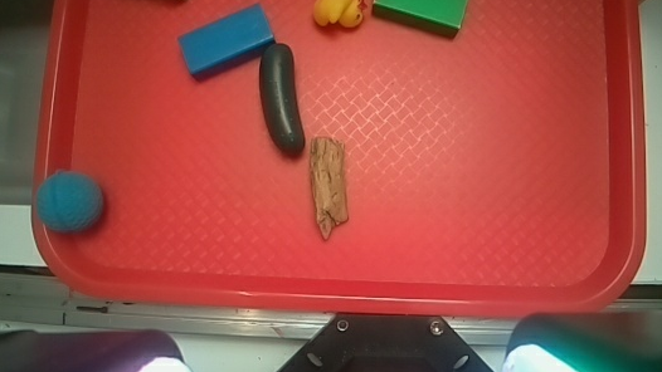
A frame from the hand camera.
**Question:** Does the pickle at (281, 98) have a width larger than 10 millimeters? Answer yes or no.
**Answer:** Yes.

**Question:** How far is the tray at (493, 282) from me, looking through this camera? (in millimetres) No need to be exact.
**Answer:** Approx. 288 millimeters.

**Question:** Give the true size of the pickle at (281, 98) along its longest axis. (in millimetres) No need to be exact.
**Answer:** Approx. 77 millimeters.

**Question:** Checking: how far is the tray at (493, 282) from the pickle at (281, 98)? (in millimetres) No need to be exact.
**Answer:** Approx. 194 millimeters.

